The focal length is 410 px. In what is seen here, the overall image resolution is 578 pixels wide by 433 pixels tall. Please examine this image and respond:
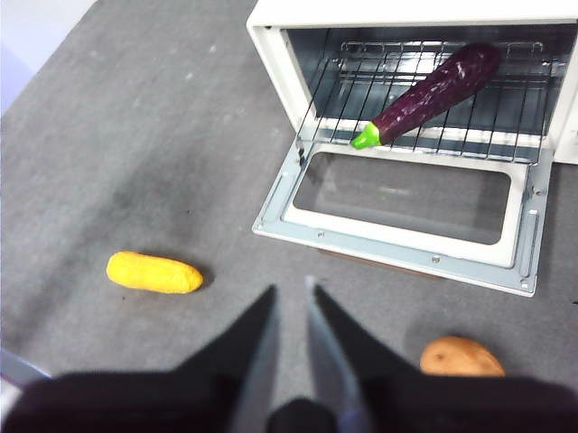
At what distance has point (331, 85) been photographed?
0.530 meters

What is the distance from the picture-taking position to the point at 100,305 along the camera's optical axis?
535 mm

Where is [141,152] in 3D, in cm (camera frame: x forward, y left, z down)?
(65.9, 25.0, -10.2)

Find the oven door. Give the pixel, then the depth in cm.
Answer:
(406, 203), 48.3 cm

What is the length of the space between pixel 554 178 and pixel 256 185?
35.5 centimetres

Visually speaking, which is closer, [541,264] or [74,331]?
[541,264]

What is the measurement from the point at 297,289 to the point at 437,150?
0.221 meters

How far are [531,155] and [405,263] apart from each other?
6.83 inches

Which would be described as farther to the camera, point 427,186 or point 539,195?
point 427,186

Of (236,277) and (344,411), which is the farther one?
(236,277)

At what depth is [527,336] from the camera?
0.380 meters

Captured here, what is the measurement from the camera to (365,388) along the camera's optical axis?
2.78 inches

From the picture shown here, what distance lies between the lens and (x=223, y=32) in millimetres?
753

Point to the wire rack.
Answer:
[440, 136]

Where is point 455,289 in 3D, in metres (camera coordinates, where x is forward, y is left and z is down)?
(0.420, -0.164, 0.076)

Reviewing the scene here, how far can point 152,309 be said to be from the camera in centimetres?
51.0

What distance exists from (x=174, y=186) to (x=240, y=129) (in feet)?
0.429

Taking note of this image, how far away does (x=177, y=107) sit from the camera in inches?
27.05

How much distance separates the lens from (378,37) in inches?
20.79
